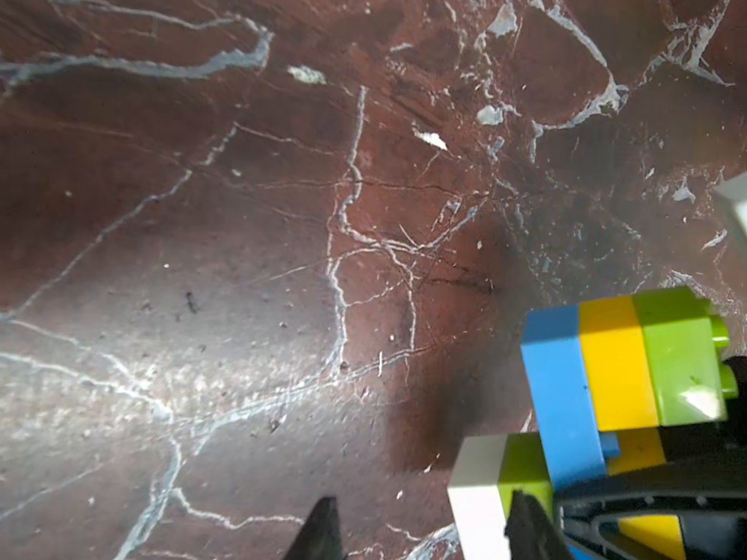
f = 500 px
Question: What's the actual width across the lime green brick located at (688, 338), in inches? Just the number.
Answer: 1.1

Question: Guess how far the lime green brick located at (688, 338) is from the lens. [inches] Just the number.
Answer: 6.7

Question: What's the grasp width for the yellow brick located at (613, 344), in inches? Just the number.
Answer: 0.8

